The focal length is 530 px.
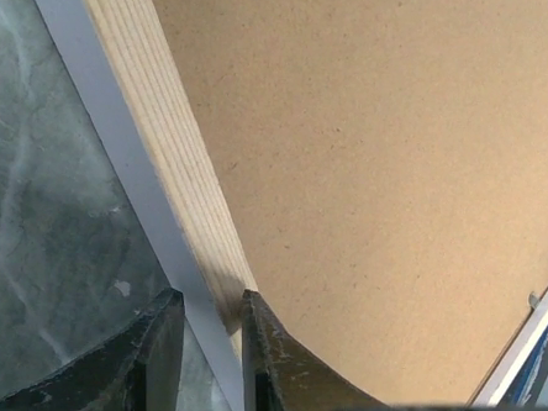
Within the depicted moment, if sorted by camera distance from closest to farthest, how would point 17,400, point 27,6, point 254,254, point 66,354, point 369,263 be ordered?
point 17,400, point 27,6, point 66,354, point 254,254, point 369,263

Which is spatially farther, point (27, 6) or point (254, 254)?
point (254, 254)

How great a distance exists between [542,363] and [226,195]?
0.409 m

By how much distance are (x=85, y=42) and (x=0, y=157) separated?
0.102ft

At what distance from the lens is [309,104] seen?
171 mm

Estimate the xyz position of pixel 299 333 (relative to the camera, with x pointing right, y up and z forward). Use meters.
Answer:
(0.009, -0.046, 0.190)

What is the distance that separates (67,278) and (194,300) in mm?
37

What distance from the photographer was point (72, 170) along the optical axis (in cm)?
12.5

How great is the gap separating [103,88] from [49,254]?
0.042 meters

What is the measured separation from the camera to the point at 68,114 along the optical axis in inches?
4.80

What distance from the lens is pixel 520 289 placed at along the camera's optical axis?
350 millimetres

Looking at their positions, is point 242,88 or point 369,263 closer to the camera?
point 242,88

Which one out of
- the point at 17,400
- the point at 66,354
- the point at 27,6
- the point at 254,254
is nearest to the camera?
the point at 17,400

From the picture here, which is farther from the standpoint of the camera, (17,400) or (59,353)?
(59,353)

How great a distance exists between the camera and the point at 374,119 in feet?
0.649

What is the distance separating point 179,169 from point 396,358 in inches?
6.61

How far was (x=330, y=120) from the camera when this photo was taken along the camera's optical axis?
180 mm

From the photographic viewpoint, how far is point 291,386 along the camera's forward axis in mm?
79

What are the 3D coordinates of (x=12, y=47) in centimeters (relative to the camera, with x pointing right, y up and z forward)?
(-5.5, 3.3, 11.0)

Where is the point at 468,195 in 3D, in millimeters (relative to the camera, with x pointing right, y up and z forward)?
(93, 4, 265)

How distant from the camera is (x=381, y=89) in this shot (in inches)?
7.78

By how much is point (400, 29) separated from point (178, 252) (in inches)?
4.72

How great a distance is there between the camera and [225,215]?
0.454 feet
